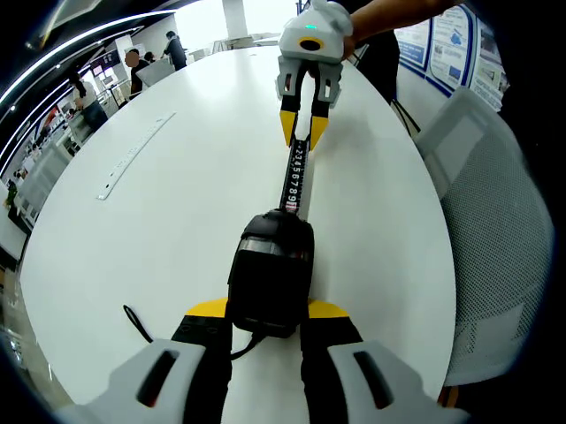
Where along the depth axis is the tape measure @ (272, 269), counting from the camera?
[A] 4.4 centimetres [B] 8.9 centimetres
B
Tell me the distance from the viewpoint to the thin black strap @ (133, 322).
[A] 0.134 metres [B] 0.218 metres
A
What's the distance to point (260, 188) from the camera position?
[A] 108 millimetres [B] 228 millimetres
B
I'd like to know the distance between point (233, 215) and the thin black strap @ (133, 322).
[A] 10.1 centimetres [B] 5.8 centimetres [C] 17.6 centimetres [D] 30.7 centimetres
C
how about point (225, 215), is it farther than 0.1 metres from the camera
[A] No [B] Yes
B
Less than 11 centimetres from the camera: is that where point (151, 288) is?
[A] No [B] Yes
A
